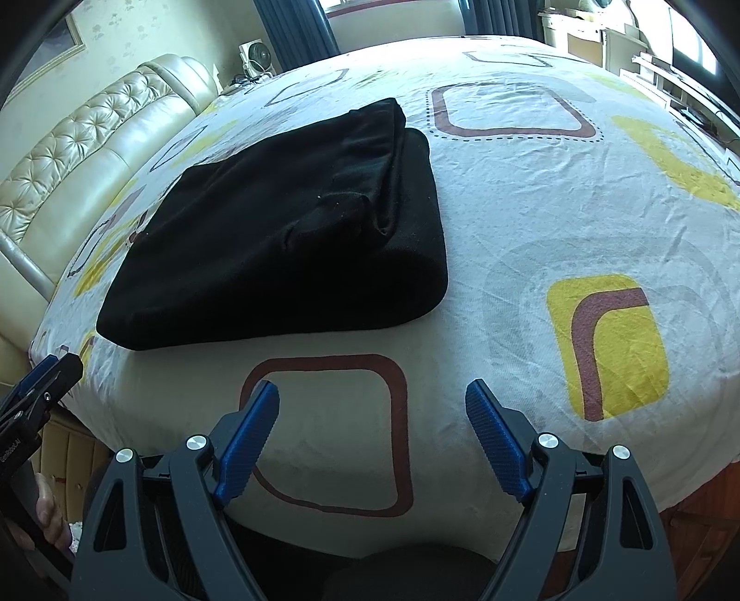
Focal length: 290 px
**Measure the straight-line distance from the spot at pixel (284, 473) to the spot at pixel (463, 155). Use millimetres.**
It comes to 283 millimetres.

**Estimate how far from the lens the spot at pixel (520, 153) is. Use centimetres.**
That's 21.2 centimetres.

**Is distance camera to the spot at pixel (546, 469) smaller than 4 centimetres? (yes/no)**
no

